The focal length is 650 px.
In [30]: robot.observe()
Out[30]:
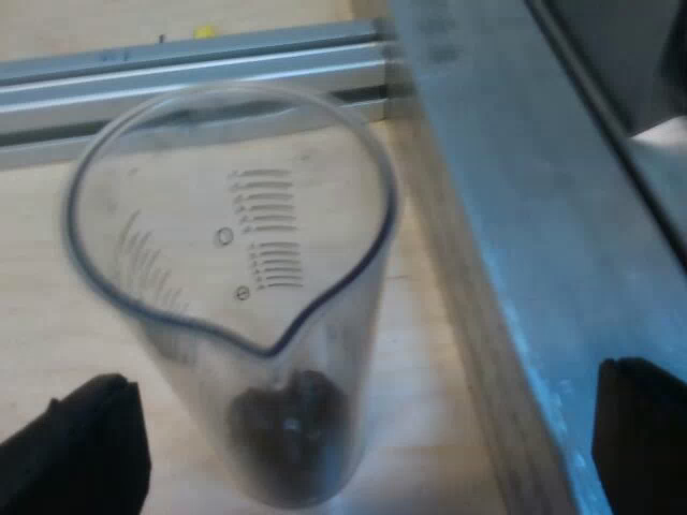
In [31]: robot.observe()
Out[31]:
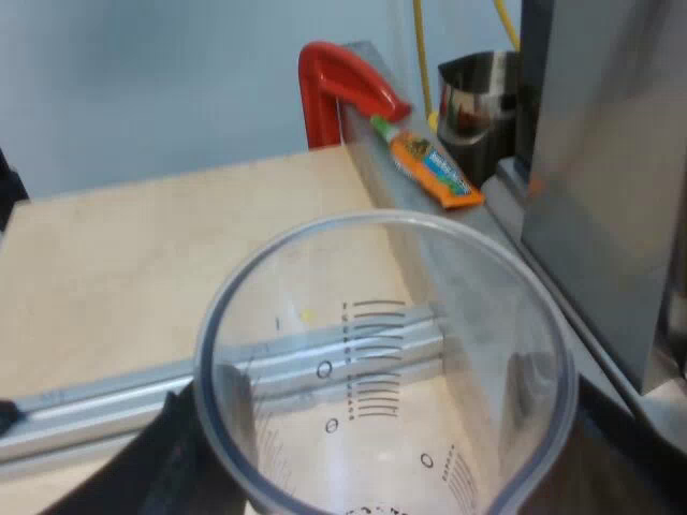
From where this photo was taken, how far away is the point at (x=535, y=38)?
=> Roughly 33.0 cm.
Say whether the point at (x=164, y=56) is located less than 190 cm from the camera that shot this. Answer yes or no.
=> Yes.
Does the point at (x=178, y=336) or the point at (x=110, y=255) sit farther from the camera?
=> The point at (x=110, y=255).
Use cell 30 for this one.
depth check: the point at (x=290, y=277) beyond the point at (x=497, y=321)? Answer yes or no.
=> Yes.
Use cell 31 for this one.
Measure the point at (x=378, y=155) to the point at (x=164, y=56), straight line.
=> Roughly 66.0 cm.
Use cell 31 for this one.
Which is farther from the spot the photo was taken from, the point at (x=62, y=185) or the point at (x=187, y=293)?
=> The point at (x=62, y=185).
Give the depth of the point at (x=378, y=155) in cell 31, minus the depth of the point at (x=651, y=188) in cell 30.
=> 26.0 cm.
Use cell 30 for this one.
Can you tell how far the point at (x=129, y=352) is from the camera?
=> Roughly 21.6 cm.
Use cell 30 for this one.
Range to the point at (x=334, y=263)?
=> Roughly 23.2 cm.
